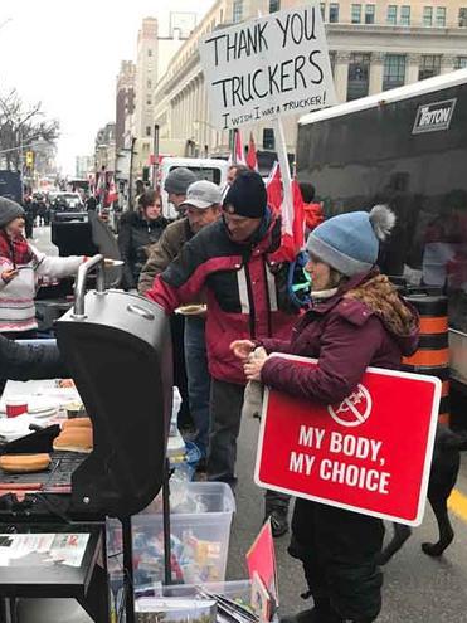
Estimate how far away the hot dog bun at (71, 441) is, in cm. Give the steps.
Edge pixels: (54, 441), (93, 443)
Actual span ≈ 11.5 cm
Apparent span = √((93 - 54)² + (443 - 441)²) = 39 px
Focal length ≈ 750 px
Depth = focal length × actual span / apparent span = 750 × 11.5 / 39 = 221.2 cm
